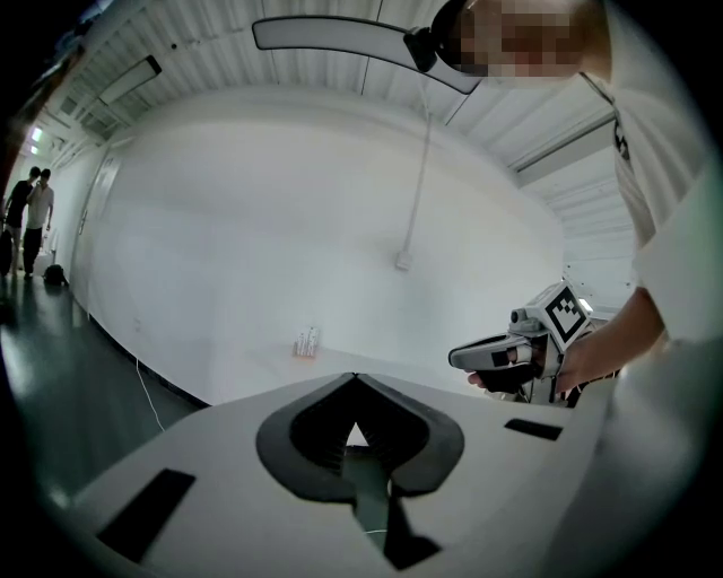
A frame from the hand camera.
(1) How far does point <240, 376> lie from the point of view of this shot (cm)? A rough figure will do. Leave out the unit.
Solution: 83
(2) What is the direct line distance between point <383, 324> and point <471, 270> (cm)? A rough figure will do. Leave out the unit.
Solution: 70
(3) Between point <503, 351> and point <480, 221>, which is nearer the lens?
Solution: point <503, 351>
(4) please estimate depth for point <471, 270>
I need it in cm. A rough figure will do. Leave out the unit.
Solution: 103
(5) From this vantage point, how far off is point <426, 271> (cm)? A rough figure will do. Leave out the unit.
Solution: 98
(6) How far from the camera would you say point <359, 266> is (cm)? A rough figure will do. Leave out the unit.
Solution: 92
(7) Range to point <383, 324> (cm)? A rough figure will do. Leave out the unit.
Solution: 94
